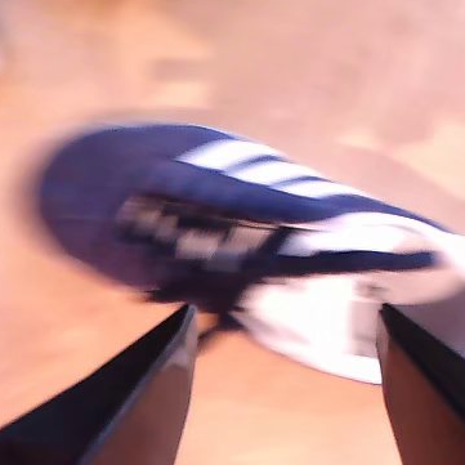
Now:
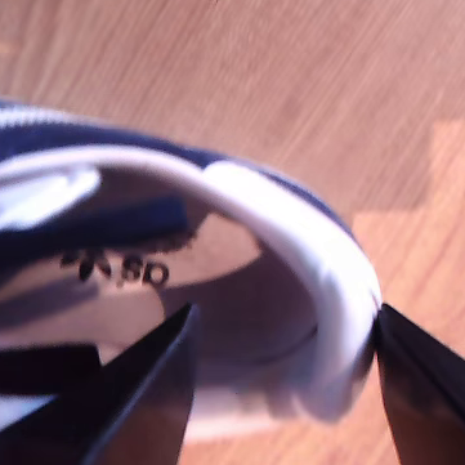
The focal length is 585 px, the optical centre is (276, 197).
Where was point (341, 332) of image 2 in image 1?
out of view
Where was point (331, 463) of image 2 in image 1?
hidden
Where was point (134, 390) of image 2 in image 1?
on the gripper
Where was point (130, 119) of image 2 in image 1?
[361, 192]
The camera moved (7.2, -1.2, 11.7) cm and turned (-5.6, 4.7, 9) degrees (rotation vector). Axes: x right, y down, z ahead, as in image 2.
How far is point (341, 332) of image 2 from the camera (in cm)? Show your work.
In image 1: out of view, so can't triangulate
Estimated depth ≈ 12.1 cm
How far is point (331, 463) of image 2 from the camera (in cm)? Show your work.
In image 1: hidden, so can't triangulate
Estimated depth ≈ 22.4 cm
